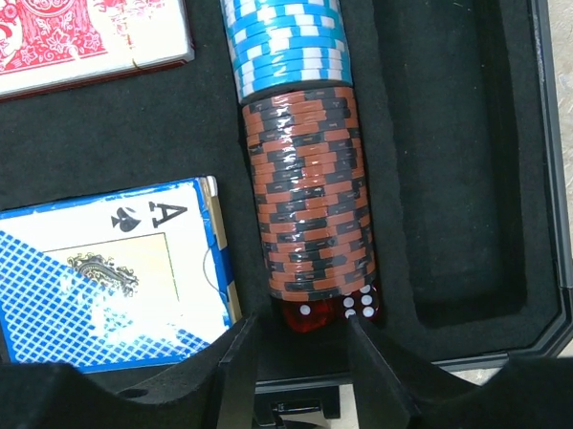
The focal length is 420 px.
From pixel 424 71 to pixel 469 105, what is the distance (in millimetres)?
22

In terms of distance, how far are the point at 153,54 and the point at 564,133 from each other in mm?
177

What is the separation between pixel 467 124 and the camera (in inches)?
6.27

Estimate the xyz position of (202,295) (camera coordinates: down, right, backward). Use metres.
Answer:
(0.029, -0.029, -0.148)

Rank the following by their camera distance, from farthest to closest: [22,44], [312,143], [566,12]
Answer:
[566,12], [22,44], [312,143]

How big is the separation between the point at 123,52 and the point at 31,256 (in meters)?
0.081

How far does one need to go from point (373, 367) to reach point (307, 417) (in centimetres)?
8.6

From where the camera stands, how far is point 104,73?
14.8cm

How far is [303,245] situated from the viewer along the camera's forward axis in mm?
133

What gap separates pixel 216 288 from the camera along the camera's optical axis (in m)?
0.147

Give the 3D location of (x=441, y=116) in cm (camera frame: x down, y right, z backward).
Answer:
(-3.9, 6.1, -16.0)

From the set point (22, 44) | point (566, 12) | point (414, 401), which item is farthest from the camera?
point (566, 12)

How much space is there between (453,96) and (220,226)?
103mm

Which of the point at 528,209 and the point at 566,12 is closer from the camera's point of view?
the point at 528,209

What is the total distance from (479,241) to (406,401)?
0.119m

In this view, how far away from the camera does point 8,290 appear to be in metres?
0.159

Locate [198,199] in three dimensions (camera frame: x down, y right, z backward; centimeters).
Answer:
(-0.5, -3.0, -14.3)

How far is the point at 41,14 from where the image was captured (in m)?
0.148

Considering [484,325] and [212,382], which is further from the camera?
[484,325]

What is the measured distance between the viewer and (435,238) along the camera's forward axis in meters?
0.166

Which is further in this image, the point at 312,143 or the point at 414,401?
the point at 312,143

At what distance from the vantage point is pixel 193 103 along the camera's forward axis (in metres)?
0.150

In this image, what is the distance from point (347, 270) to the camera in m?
0.134
